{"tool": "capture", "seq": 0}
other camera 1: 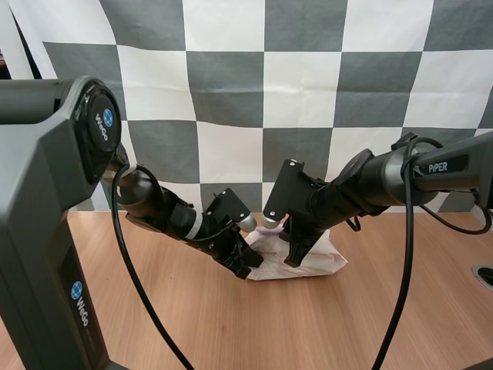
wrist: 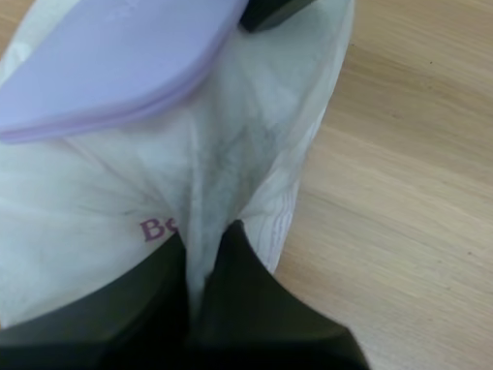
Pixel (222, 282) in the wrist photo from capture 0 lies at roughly 89 mm from the camera.
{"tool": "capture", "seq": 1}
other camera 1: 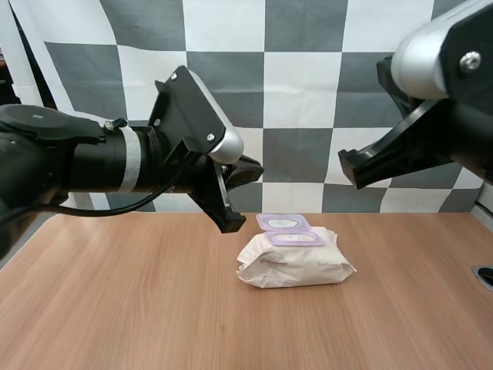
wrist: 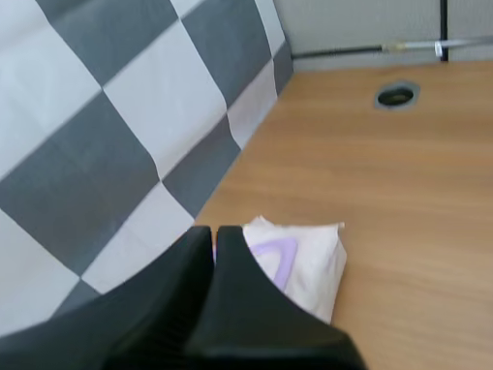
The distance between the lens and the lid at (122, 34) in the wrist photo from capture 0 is 106 mm.
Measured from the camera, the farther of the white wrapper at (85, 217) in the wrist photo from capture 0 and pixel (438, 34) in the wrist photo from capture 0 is pixel (438, 34) in the wrist photo from capture 0.
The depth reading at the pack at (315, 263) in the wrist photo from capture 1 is 362 mm.
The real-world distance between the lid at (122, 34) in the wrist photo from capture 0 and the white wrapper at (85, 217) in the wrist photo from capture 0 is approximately 77 mm.
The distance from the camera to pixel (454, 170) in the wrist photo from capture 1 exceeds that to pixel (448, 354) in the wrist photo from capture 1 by 134 mm.
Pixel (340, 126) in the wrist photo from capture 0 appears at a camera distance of 195 mm.
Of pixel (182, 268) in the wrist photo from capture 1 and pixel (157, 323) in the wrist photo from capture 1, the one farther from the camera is pixel (182, 268) in the wrist photo from capture 1.
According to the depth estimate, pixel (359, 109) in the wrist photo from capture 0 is 201 mm from the camera.
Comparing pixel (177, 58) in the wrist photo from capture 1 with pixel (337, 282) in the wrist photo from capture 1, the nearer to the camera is pixel (337, 282) in the wrist photo from capture 1.
